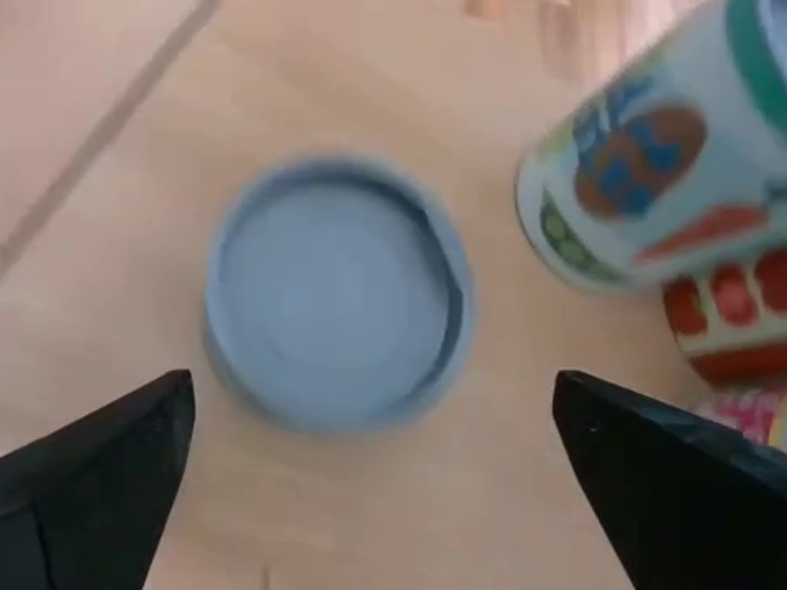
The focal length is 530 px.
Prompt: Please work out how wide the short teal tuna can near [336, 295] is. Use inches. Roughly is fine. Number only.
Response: 3

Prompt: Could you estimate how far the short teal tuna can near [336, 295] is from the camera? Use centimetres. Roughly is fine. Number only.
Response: 13

